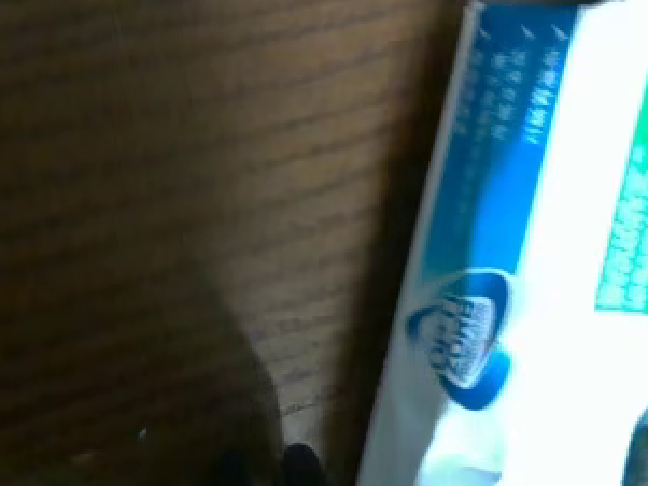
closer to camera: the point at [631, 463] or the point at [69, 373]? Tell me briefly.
The point at [69, 373] is nearer.
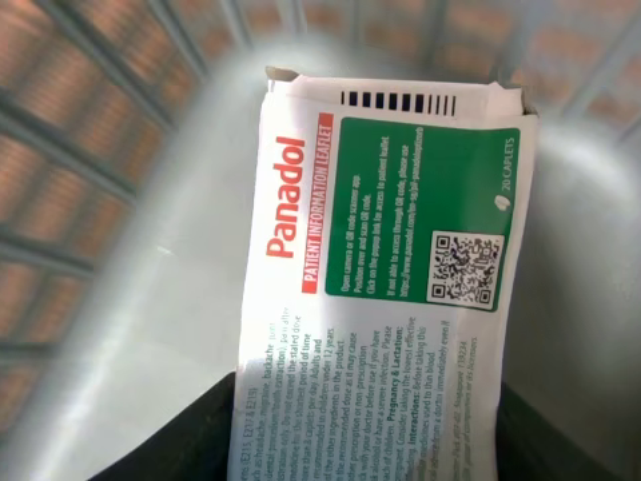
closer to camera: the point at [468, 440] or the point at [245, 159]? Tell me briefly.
The point at [468, 440] is nearer.
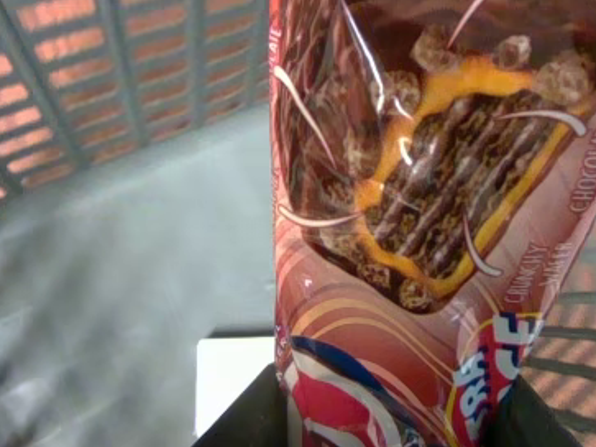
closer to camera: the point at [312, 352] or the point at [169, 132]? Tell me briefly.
The point at [312, 352] is nearer.
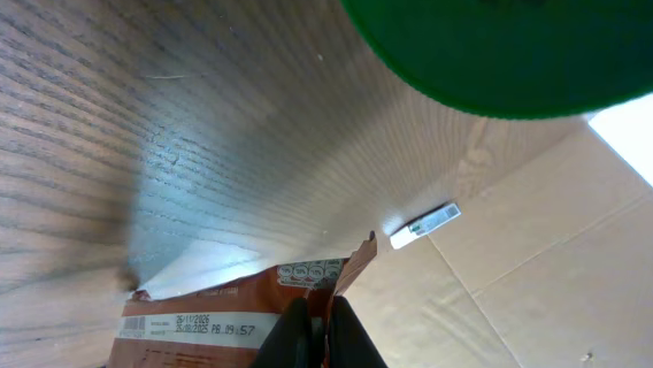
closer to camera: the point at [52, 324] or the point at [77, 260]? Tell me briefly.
The point at [77, 260] is nearer.
